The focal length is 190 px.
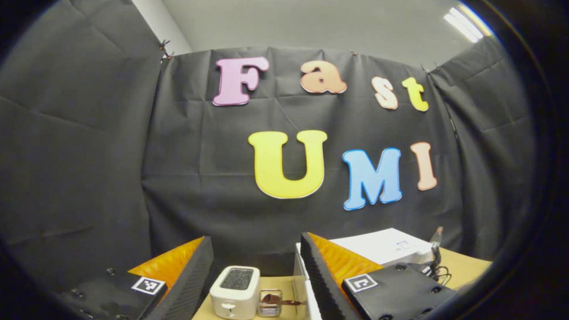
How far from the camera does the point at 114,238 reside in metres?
0.409

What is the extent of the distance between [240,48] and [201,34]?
1511mm

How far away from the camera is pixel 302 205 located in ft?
2.576

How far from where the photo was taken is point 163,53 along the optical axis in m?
0.793

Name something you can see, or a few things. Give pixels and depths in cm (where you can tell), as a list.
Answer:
- white toaster (234,292): 39.3 cm
- white box (387,246): 49.1 cm
- small metal rack (270,302)

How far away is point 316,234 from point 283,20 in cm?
235.6

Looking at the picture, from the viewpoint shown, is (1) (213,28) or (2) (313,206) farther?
(1) (213,28)

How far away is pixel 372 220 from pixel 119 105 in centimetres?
130.2

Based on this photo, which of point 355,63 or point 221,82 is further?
point 355,63

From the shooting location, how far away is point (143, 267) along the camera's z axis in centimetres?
7.2

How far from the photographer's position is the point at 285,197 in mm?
780

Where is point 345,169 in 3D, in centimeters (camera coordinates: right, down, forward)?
(28.9, 4.9, 84.8)

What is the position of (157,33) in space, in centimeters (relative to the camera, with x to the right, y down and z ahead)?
(-116.1, -142.2, 107.8)

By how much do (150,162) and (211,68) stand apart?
2.178ft

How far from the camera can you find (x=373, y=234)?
619 millimetres

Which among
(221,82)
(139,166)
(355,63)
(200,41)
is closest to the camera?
(139,166)

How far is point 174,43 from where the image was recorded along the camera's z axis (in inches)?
57.11

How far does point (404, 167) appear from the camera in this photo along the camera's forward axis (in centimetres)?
88.3
